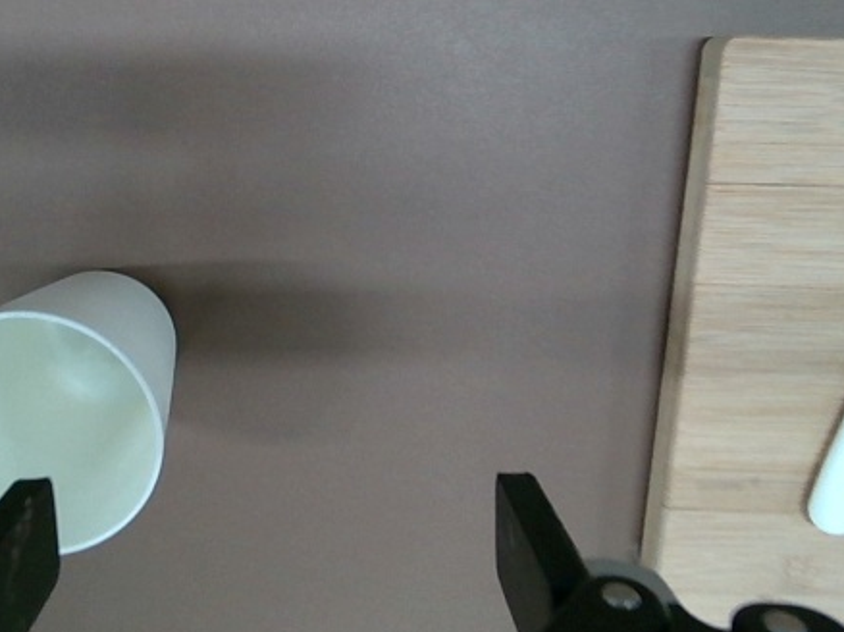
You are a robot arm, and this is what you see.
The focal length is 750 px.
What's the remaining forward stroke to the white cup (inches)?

The axial distance from the jaws to the white cup is 4.8in.

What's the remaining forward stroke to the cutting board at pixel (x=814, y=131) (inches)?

Along the tool axis, the cutting board sits beyond the tool tip by 4.2in.

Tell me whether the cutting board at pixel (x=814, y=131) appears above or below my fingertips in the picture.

In the picture, the cutting board at pixel (x=814, y=131) is above the fingertips.

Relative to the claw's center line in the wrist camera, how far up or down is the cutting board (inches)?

In the gripper's frame, the cutting board sits relative to its pointing line, up or down, at 3.1in up.

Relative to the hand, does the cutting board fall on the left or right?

The cutting board lies to the gripper's right.

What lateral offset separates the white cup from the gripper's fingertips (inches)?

To line the gripper up with the white cup, it needs to move 3.7in to the left.

